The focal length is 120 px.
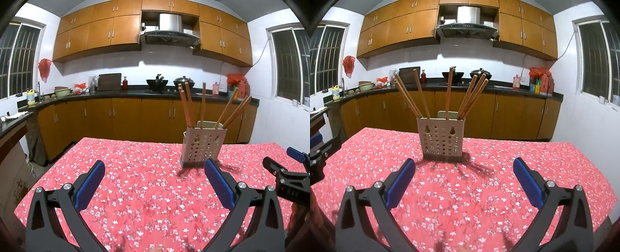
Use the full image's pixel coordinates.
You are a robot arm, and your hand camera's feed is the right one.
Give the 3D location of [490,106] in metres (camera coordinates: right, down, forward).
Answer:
(0.334, -0.249, 1.477)

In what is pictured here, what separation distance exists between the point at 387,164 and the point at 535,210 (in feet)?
1.44

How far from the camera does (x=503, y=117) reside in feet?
5.03

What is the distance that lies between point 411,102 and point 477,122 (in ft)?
4.31

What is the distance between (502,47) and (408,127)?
1955 mm

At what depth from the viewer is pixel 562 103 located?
1422 mm

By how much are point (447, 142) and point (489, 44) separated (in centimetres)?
198.4

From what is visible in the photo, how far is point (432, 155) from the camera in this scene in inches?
14.12

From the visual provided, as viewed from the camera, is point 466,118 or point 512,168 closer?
point 512,168

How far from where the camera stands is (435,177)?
0.966ft

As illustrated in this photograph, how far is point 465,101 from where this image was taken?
0.27 m

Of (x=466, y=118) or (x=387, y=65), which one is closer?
(x=466, y=118)

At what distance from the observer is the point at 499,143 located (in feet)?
1.60

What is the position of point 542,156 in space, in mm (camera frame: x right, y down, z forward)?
(315, 123, 397)

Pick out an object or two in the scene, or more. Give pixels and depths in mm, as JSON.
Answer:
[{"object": "upright utensil holder", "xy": [442, 140], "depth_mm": 333}]

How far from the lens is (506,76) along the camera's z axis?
6.019 ft

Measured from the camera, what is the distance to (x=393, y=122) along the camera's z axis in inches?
60.35
